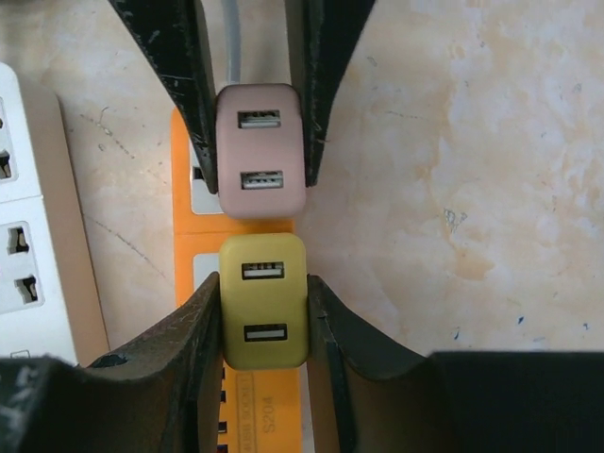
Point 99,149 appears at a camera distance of 0.187 meters.
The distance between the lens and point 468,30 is 0.211 meters.
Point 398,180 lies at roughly 0.204 meters from the camera.
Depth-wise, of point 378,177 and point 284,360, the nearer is point 284,360.
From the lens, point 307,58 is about 0.108 meters away.
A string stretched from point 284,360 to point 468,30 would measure 0.189 meters.
